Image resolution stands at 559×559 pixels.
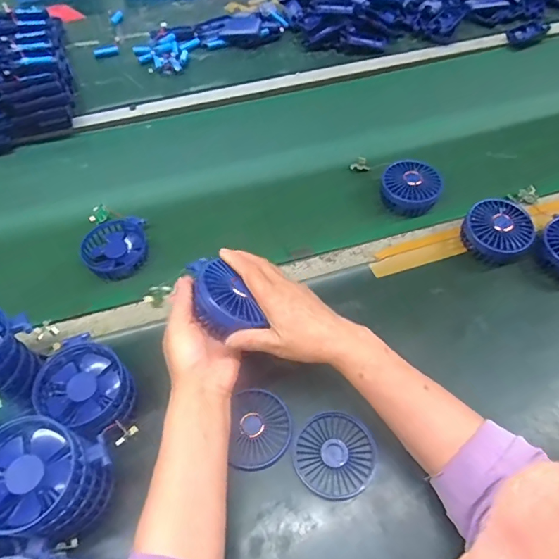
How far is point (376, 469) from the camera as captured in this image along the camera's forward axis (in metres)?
0.482

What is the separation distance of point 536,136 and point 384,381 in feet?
2.627

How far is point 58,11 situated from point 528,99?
162.2cm

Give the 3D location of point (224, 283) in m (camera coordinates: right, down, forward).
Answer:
(-0.055, 0.004, 0.454)

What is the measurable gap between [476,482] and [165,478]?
272 mm

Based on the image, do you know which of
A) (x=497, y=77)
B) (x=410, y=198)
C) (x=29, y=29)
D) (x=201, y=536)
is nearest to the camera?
(x=201, y=536)

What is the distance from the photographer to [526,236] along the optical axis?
59.6 centimetres

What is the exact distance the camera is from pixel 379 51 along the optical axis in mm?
918

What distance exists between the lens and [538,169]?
1.025 meters

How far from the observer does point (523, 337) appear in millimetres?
564

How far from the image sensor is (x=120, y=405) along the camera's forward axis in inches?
18.30

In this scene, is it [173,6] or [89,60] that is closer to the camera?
[89,60]

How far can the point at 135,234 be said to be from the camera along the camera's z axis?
65.5cm

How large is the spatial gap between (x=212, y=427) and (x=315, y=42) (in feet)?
2.664

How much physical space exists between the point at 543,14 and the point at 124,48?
0.886m

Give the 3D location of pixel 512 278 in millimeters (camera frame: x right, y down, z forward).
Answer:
(307, -1, 594)

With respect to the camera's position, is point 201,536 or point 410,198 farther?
point 410,198

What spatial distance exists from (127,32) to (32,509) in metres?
0.990

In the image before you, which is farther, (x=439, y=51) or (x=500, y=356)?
(x=439, y=51)

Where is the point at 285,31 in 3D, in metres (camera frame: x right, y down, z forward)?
(0.013, -0.526, 0.958)

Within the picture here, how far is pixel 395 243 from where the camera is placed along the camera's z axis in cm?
63.4

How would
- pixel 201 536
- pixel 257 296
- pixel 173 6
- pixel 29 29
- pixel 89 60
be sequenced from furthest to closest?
pixel 173 6 → pixel 89 60 → pixel 29 29 → pixel 257 296 → pixel 201 536

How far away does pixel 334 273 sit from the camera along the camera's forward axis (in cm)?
62.4
